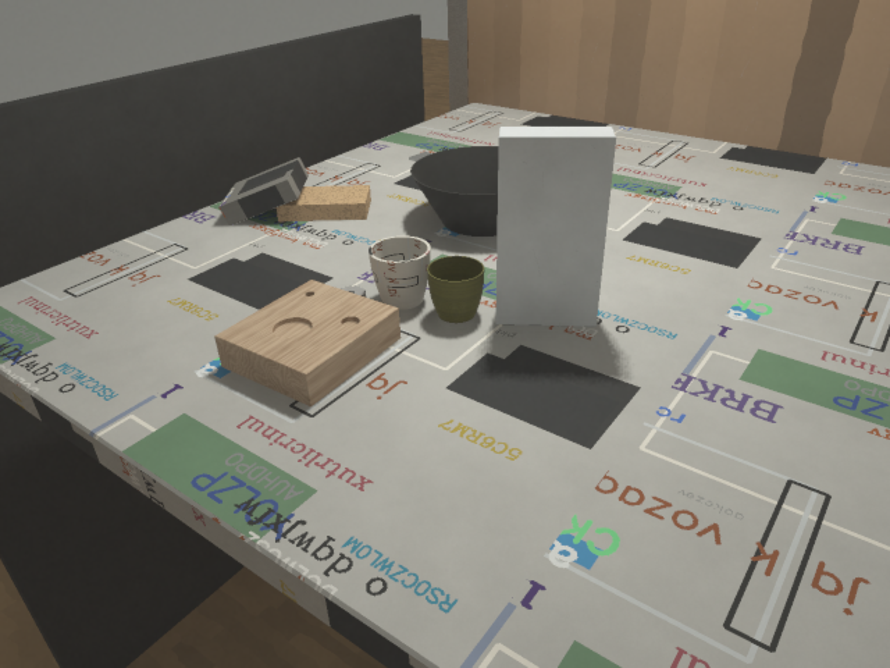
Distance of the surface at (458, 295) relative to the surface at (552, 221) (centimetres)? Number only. 9.6
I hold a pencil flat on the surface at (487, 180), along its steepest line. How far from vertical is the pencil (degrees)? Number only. 29
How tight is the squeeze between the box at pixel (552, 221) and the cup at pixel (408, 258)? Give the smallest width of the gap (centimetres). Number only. 5.8
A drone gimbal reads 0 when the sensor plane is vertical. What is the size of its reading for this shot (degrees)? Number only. 32
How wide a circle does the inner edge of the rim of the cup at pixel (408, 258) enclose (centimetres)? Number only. 4.8
